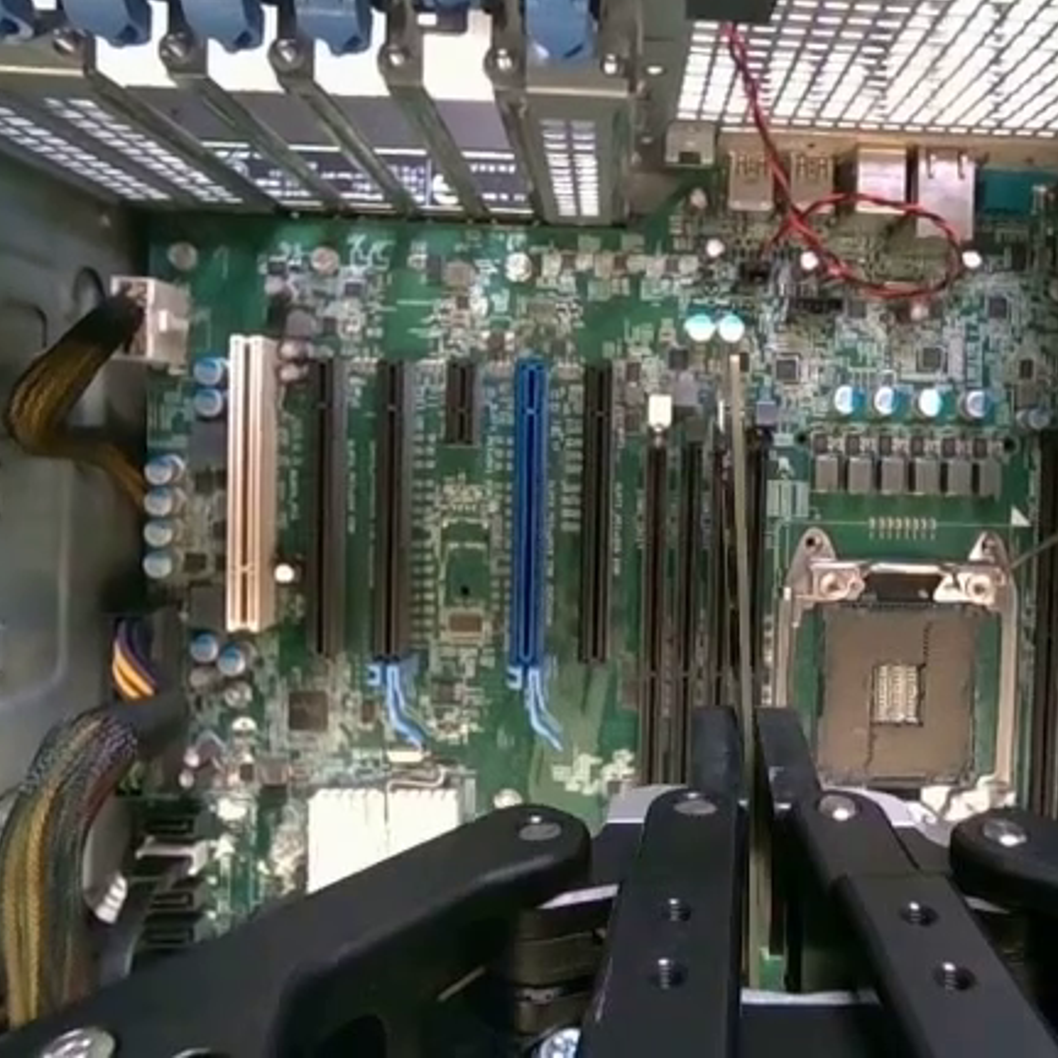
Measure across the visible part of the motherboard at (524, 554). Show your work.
Real size ~ 27.7 cm
Endpoints: (150, 584), (1038, 515)
Apparent size = sqrt((1038 - 150)**2 + (584 - 515)**2) = 891 px
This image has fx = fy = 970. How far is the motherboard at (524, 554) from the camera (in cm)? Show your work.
Depth = focal length * real size / apparent size = 970 * 27.7 / 891 = 30.2 cm
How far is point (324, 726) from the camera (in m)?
0.296
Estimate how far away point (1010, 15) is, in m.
0.182
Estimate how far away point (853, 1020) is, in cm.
8.1
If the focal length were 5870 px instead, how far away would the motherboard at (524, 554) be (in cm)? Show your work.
Depth = focal length * real size / apparent size = 5870 * 27.7 / 891 = 182.5 cm
